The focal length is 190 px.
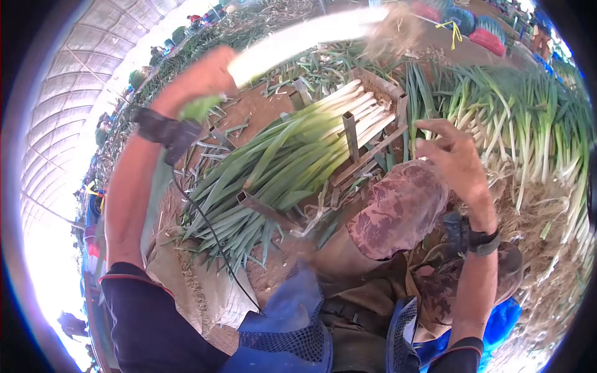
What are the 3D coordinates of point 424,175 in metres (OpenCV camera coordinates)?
(0.216, -0.027, 0.319)

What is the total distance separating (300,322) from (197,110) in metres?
0.396

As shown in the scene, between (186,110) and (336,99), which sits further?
(336,99)

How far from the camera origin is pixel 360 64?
3.521 feet

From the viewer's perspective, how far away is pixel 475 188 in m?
0.172

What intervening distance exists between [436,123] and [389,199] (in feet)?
0.598

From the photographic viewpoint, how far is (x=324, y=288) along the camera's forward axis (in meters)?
0.386

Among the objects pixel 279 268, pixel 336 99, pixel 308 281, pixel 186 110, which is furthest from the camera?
pixel 279 268

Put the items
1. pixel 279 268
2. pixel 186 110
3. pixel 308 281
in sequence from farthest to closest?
pixel 279 268
pixel 308 281
pixel 186 110

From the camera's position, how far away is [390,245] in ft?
1.183

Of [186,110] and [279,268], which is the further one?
[279,268]

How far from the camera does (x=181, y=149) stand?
22.2 centimetres

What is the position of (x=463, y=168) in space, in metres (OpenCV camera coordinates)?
(0.190, -0.027, 0.182)

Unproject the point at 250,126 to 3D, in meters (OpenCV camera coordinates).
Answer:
(-0.420, -0.435, 1.218)

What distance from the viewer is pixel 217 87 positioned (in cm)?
20.5

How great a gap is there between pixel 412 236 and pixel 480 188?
20.4cm

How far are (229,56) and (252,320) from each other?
0.472m

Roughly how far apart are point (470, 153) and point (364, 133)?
0.592 meters

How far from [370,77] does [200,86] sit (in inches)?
29.02

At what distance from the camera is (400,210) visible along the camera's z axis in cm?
34.1

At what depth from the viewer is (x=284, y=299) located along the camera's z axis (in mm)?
400

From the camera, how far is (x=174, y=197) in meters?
1.253
